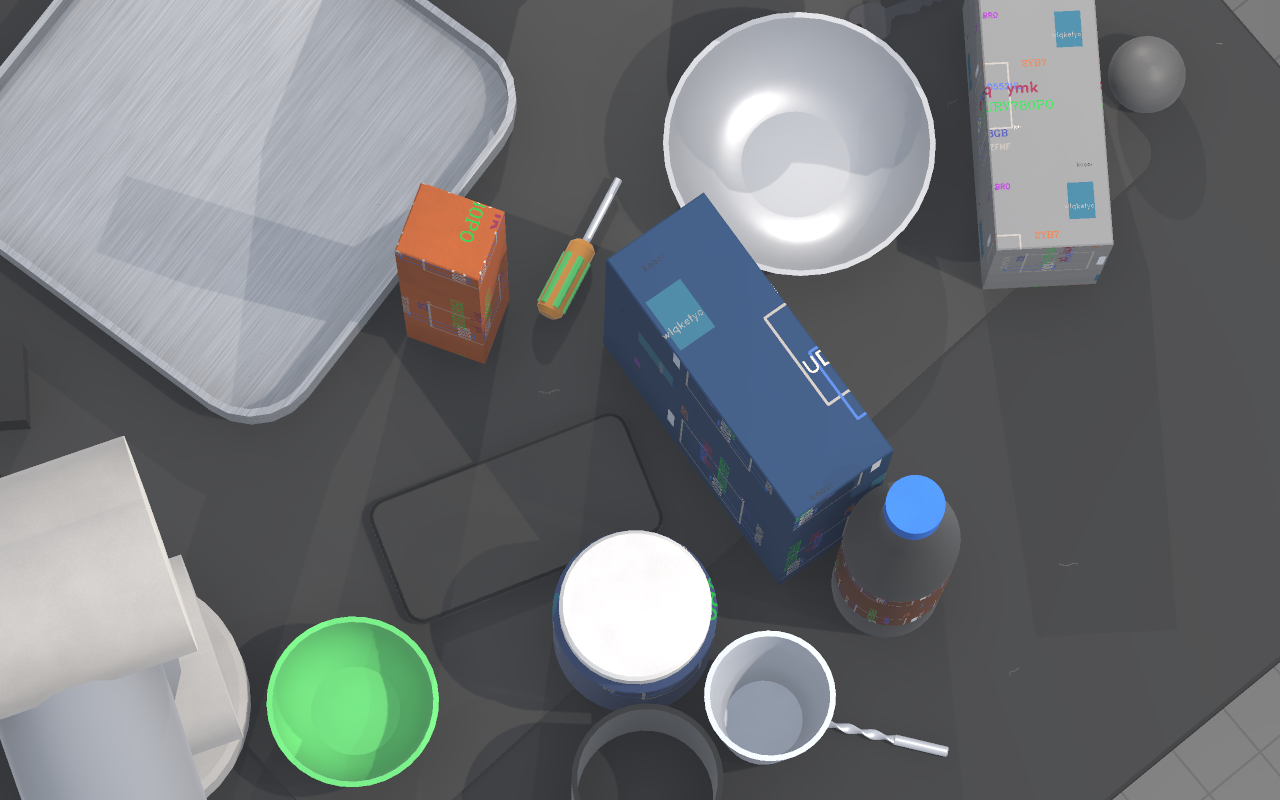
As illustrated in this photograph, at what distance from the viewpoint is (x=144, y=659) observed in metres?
2.130

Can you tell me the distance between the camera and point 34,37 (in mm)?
2680

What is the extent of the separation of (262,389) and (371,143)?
0.498ft

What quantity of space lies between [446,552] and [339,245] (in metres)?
0.184

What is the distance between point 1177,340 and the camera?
2.674 metres

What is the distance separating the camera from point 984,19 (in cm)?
261.3

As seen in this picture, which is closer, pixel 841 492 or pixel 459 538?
pixel 841 492

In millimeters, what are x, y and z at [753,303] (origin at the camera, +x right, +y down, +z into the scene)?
(58, -49, 2471)

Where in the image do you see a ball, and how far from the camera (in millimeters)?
[1146,74], 2660 millimeters

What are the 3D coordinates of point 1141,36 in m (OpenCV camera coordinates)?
(0.281, -0.204, 2.710)

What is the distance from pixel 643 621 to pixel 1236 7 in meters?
0.985

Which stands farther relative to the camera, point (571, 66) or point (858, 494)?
point (571, 66)

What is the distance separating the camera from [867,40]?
2658mm

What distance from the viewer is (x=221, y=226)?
2675mm

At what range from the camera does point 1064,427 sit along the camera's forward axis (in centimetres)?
266.3

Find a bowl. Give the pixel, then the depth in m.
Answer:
(352, 701), 2.620 m

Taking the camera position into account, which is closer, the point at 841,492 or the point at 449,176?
the point at 841,492

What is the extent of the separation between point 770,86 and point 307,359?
0.299 m

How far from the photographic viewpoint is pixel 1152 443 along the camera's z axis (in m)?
2.661
